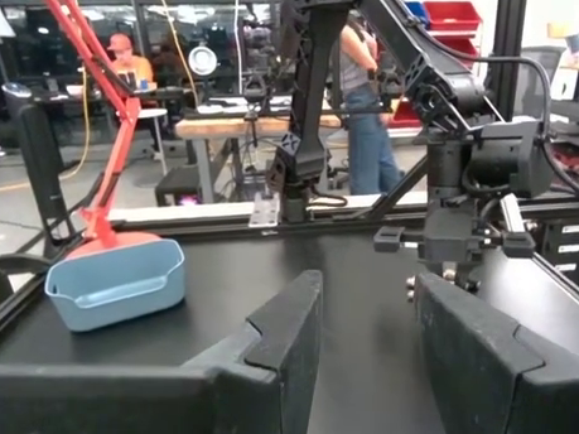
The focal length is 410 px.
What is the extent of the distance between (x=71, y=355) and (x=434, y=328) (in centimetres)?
52.3

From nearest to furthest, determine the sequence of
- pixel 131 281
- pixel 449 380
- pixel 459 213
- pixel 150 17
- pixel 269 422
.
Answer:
pixel 269 422
pixel 449 380
pixel 459 213
pixel 131 281
pixel 150 17

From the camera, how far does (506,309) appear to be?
0.502m

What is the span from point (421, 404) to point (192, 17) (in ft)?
13.196

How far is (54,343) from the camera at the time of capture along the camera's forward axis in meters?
0.526

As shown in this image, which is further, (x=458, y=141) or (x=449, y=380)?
(x=458, y=141)

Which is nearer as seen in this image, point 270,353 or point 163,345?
point 270,353

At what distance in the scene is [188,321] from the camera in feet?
1.792

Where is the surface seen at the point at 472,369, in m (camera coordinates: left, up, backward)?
(-0.032, -0.027, -0.068)

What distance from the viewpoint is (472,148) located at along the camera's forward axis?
0.417m

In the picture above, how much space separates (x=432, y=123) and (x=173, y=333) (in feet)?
1.309

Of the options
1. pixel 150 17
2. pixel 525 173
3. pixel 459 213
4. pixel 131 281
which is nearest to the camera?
pixel 525 173

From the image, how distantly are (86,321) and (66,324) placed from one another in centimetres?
2.2

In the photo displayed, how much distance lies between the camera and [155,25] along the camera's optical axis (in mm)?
3732

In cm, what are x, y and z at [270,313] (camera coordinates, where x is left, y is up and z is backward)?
(0.3, -1.8, -7.9)

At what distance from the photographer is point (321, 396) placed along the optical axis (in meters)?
0.399

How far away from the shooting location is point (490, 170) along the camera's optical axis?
406 millimetres

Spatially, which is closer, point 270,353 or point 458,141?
point 270,353

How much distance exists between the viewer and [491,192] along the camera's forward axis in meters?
0.417

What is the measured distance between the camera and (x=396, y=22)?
0.458 meters

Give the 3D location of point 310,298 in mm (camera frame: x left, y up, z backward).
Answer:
(-5, -17, -86)

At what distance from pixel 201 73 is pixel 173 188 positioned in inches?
43.39

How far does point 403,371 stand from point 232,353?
1.320 feet
